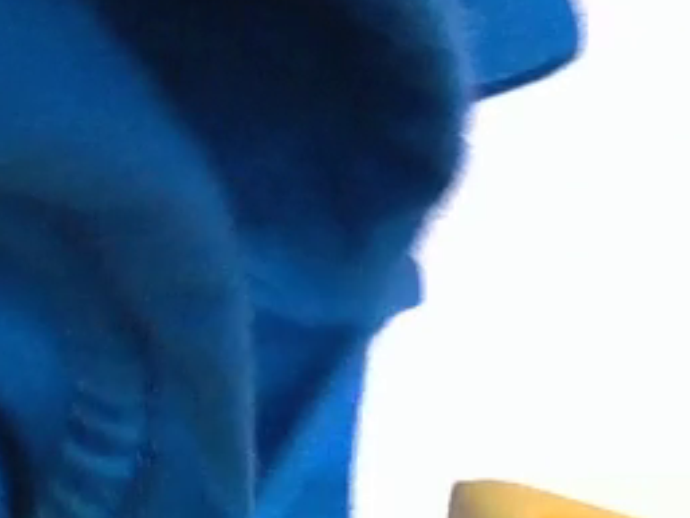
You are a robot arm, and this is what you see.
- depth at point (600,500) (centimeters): 27.5
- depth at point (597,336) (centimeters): 24.3
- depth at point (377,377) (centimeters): 20.8
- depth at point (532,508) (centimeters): 8.7
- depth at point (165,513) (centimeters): 9.1
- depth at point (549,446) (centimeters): 25.2
